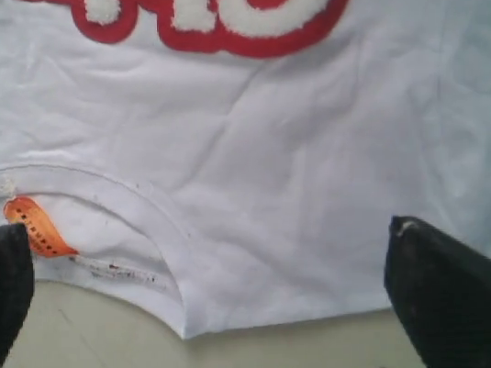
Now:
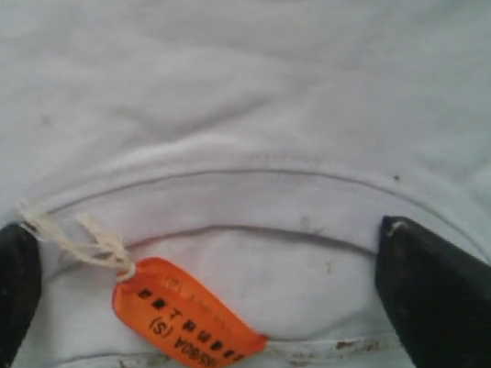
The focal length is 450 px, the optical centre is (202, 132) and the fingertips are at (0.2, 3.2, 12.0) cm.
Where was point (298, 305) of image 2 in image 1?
[90, 237]
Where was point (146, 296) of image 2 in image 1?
[19, 212]
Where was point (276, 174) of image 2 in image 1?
[85, 173]
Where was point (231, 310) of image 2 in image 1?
[58, 232]
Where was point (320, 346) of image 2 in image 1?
[102, 264]
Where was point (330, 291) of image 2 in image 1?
[105, 235]
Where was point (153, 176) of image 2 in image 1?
[36, 164]
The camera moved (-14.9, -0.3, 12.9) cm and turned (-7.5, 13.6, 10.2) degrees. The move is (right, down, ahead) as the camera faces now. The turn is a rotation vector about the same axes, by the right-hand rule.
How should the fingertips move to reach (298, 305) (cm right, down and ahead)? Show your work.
Match in image 1: (90, 237)
Lens distortion: small
Corrected for the turn = (90, 237) rotated by (7.5, -13.6, -10.2) degrees = (-11, 212)
Disparity in x = -11 - 298 = -309 px
Pixels from centre = -11 - 202 = -213 px
Depth = (focal length * move right - pixels from centre * move ahead) / disparity = (450 * (-14.9) - (-213) * 12.9) / (-309) = (-6705 - (-2747.7)) / (-309) = -3957.3 / (-309) = 12.8 cm
Right of the camera = (x - centre x) * depth / focal length = (298 - 202) * 12.8 / 450 = 2.7 cm
Down from the camera = (y - centre y) * depth / focal length = (305 - 132) * 12.8 / 450 = 4.9 cm
Offset = (right, down, depth) - fingertips = (2.7, 4.9, 12.8) - (0.2, 3.2, 12.0) = (2.5, 1.7, 0.8) cm
Between the fingers? no
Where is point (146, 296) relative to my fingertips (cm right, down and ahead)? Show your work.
Match in image 1: (19, 212)
Lens distortion: small
Corrected for the turn = (19, 212) rotated by (7.5, -13.6, -10.2) degrees = (-101, 204)
Disparity in x = -101 - 146 = -247 px
Pixels from centre = -101 - 202 = -303 px
Depth = (focal length * move right - pixels from centre * move ahead) / disparity = (450 * (-14.9) - (-303) * 12.9) / (-247) = (-6705 - (-3908.7)) / (-247) = -2796.3 / (-247) = 11.3 cm
Right of the camera = (x - centre x) * depth / focal length = (146 - 202) * 11.3 / 450 = -1.4 cm
Down from the camera = (y - centre y) * depth / focal length = (296 - 132) * 11.3 / 450 = 4.1 cm
Offset = (right, down, depth) - fingertips = (-1.4, 4.1, 11.3) - (0.2, 3.2, 12.0) = (-1.6, 0.9, -0.7) cm
Between the fingers? yes
